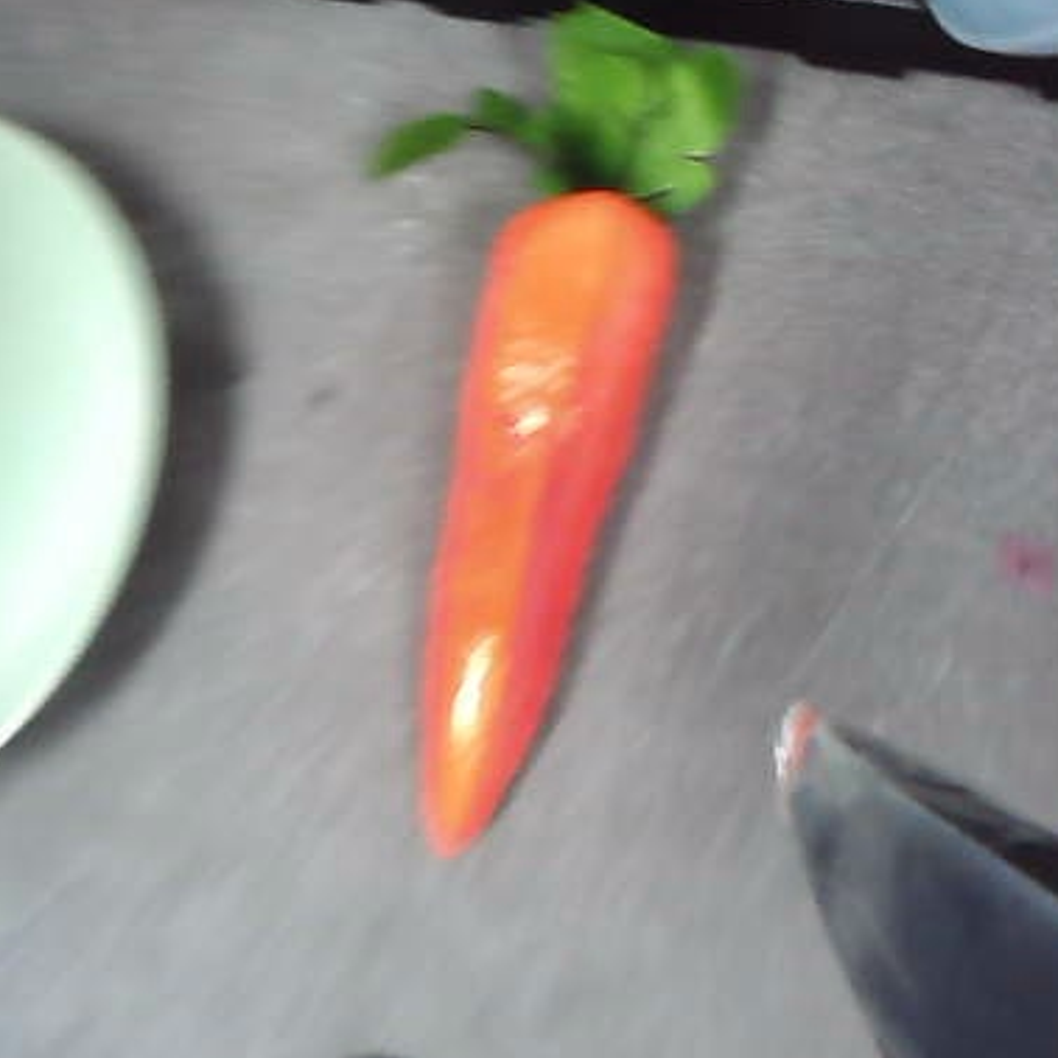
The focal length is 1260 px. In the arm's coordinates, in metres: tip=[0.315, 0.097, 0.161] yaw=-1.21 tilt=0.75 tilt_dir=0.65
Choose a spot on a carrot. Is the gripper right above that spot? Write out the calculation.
Carrot: pixel (541, 502)
Where the gripper would land: (525, 848)
Offset right in the image ≈ 0.009 m
Offset up in the image ≈ 0.066 m
Image right, in the arm's axes = (cos(yaw), sin(yaw)) = (cos(-1.21), sin(-1.21)) = (0.353, -0.936)
Image up, in the arm's axes = (-sin(yaw), cos(yaw)) = (0.936, 0.353)
Move = offset right × image right + offset up × image up = 0.009 × (0.353, -0.936) + 0.066 × (0.936, 0.353) = (0.065, 0.015) m
New position = tip + move = (0.315, 0.097) + (0.065, 0.015) = (0.380, 0.112) m
Length of the move = √(0.065² + 0.015²) = 0.067 m
Lined up (within 0.02 m)? 0.067 ≥ 0.02, so no
